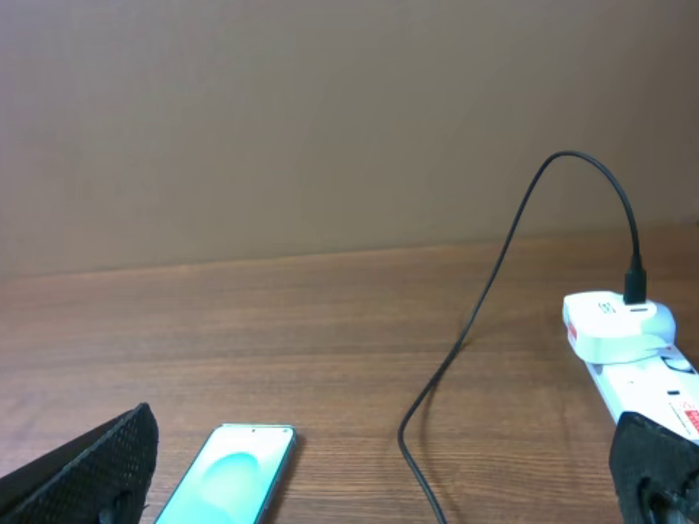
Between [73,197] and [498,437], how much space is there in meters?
0.65

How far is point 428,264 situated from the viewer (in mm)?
574

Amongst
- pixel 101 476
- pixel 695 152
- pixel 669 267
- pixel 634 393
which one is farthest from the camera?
pixel 695 152

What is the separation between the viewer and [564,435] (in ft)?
1.00

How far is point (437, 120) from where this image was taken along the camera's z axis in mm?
556

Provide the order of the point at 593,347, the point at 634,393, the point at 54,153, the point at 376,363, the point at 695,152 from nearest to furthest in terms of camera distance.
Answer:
the point at 634,393
the point at 593,347
the point at 376,363
the point at 695,152
the point at 54,153

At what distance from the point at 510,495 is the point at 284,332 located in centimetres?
27.8

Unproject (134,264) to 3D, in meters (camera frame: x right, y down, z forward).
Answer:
(-0.319, 0.003, 0.729)

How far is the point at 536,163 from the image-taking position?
56.0cm

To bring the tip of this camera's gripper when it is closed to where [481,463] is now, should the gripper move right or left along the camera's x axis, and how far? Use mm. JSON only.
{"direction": "right", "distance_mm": 79}

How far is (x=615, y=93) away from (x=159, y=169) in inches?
22.59

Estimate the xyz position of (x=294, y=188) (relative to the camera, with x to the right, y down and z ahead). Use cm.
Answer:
(-7.0, -9.7, 62.8)

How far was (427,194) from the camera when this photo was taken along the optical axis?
1.971ft

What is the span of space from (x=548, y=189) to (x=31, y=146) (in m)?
0.69

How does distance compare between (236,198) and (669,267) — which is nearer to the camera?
(669,267)

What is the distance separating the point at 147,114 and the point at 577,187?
0.55 meters

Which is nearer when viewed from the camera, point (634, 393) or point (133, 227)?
point (634, 393)

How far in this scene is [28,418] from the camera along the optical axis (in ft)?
1.43

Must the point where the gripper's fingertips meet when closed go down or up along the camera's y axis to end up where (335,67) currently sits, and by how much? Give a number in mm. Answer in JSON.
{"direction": "up", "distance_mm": 260}

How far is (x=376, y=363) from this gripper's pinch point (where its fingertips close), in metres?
0.33

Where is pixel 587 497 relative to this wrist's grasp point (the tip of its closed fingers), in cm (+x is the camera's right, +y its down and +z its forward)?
(13.2, 10.3, 16.9)

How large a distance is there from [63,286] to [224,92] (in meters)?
0.38

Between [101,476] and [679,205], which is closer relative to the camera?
[101,476]

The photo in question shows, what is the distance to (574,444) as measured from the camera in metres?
0.30

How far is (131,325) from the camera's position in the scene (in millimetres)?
565

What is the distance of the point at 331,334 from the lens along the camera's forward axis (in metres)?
0.47

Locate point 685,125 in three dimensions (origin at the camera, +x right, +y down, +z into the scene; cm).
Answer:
(38.6, -15.7, 51.1)
